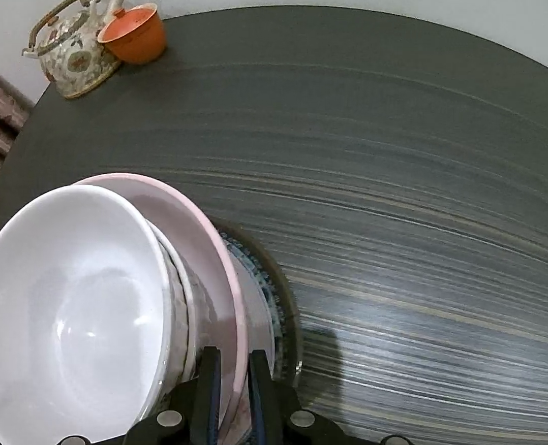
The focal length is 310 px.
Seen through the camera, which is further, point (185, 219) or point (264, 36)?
point (264, 36)

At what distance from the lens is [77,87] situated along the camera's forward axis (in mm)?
348

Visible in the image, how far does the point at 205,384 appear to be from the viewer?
0.282 feet

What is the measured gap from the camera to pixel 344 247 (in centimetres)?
22.0

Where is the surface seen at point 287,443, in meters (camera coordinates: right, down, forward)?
(0.005, 0.055, 0.065)

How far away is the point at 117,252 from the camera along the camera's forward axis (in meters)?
0.13

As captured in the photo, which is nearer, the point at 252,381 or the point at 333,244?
the point at 252,381

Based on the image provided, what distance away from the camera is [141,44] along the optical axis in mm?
321

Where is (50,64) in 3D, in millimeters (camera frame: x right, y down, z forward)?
(-281, -231, 305)

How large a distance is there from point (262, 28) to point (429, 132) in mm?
244

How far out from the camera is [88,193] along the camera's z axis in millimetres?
108

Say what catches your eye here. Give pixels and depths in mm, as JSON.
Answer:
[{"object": "teapot", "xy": [74, 49], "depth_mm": 303}]

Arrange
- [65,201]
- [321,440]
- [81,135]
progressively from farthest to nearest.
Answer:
[81,135], [65,201], [321,440]

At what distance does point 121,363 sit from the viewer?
4.81 inches

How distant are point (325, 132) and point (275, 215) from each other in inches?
3.47

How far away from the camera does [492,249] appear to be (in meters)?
0.20

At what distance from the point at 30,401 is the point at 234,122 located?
26.9 centimetres

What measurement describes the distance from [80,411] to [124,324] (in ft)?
0.17
